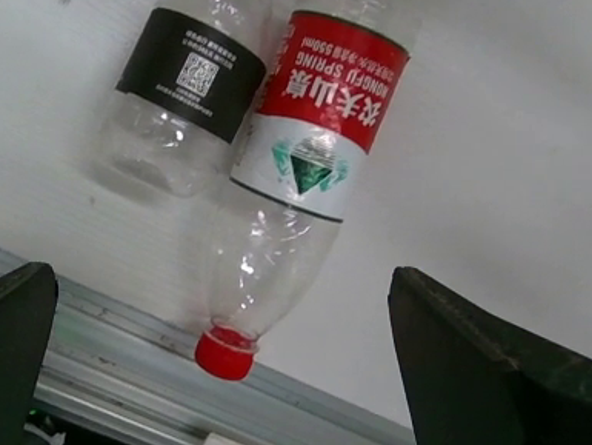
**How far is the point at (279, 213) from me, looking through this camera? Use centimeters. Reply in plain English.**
The point at (279, 213) is at a depth of 29.1 centimeters.

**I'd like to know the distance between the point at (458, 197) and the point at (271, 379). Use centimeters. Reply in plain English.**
The point at (458, 197) and the point at (271, 379) sit about 16.0 centimeters from each other.

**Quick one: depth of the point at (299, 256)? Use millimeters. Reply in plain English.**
In camera coordinates, the point at (299, 256) has a depth of 300 millimeters.

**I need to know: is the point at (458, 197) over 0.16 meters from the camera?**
yes

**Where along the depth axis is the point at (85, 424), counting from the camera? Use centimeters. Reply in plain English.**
The range from the camera to the point at (85, 424) is 34.8 centimeters.

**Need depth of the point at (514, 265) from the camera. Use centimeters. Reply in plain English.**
The range from the camera to the point at (514, 265) is 40.2 centimeters.

